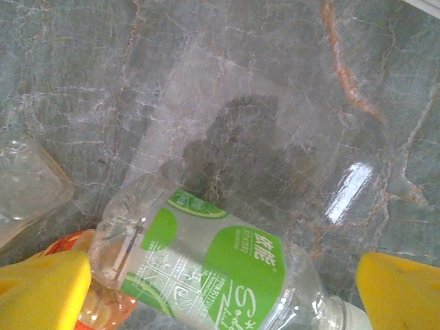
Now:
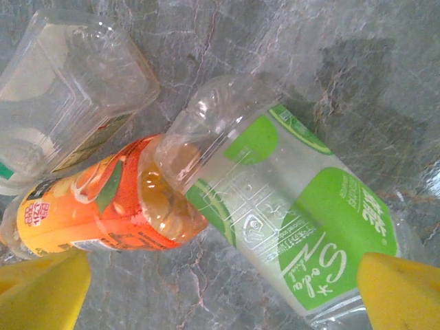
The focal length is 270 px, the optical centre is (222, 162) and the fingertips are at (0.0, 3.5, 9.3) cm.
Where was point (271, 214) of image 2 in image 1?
[190, 280]
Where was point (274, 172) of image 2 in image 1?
[182, 248]
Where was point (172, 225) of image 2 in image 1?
[101, 315]
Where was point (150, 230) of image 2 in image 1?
[80, 326]
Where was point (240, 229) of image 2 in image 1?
[172, 302]
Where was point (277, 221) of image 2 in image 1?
[196, 284]
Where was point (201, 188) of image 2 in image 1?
[132, 279]
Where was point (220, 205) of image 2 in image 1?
[151, 288]
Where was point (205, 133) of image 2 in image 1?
[121, 235]
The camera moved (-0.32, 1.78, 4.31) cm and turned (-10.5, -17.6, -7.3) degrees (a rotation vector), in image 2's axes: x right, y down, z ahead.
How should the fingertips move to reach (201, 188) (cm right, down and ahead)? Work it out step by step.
Match in image 1: (132, 279)
Lens distortion: small
Without the rotation = (132, 279) rotated by (10.5, 17.6, 7.3) degrees = (211, 213)
Parallax in y = 213 - 188 = 25 px
Pixels from centre = 213 - 162 = 51 px
Depth = (focal length * move down - pixels from centre * move ahead) / parallax = (270 * 1.78 - 51 * 4.31) / 25 = (480.6 - 219.81) / 25 = 260.79 / 25 = 10.4 cm
Right of the camera = (x - centre x) * depth / focal length = (201 - 222) * 10.4 / 270 = -0.8 cm
Down from the camera = (y - centre y) * depth / focal length = (188 - 162) * 10.4 / 270 = 1.0 cm
Offset = (right, down, depth) - fingertips = (-0.8, 1.0, 10.4) - (0.0, 3.5, 9.3) = (-0.8, -2.5, 1.1) cm
Would closing now pinch that exact spot? no
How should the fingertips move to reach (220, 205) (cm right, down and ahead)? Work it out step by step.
Match in image 1: (151, 288)
Lens distortion: small
Without the rotation = (151, 288) rotated by (10.5, 17.6, 7.3) degrees = (226, 224)
Parallax in y = 224 - 205 = 19 px
Pixels from centre = 224 - 162 = 62 px
Depth = (focal length * move down - pixels from centre * move ahead) / parallax = (270 * 1.78 - 62 * 4.31) / 19 = (480.6 - 267.22) / 19 = 213.38 / 19 = 11.2 cm
Right of the camera = (x - centre x) * depth / focal length = (220 - 222) * 11.2 / 270 = -0.1 cm
Down from the camera = (y - centre y) * depth / focal length = (205 - 162) * 11.2 / 270 = 1.8 cm
Offset = (right, down, depth) - fingertips = (-0.1, 1.8, 11.2) - (0.0, 3.5, 9.3) = (-0.1, -1.7, 1.9) cm
Would closing now pinch that exact spot? no
